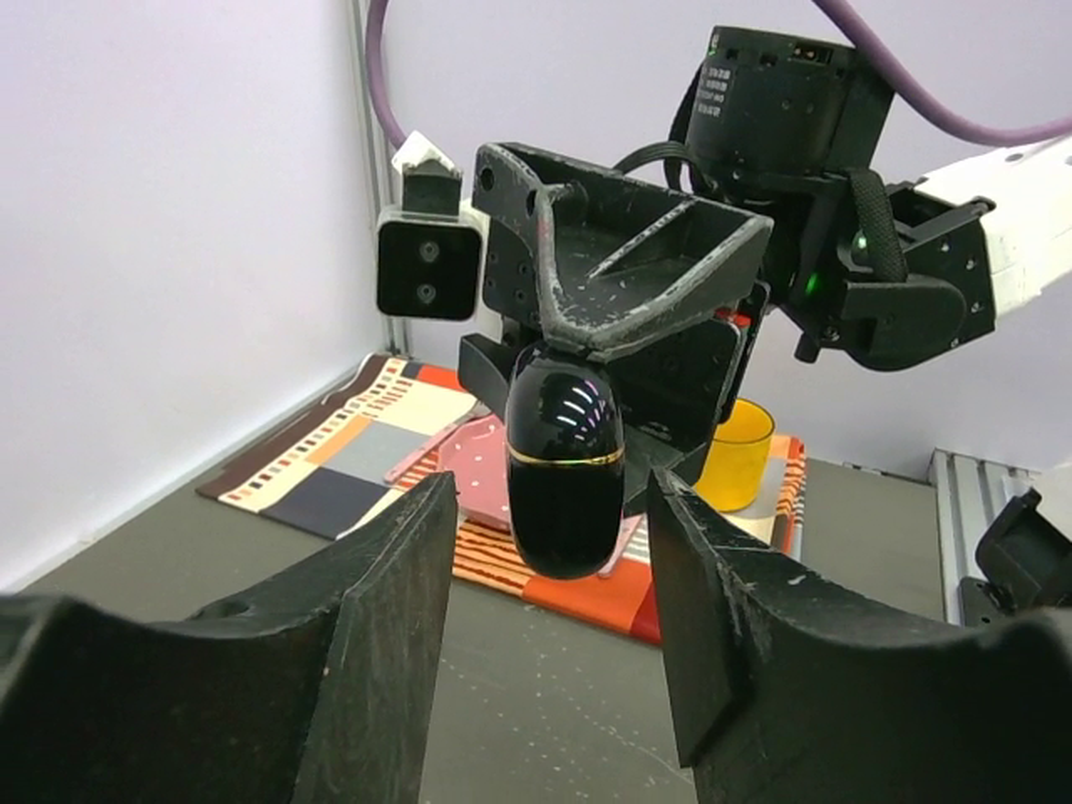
The charging case at pixel 568,461 is roughly 2.2cm across.
The longest side of the charging case at pixel 568,461 is approximately 4.2cm.
The charging case at pixel 568,461 appears at a camera distance of 11.8cm.
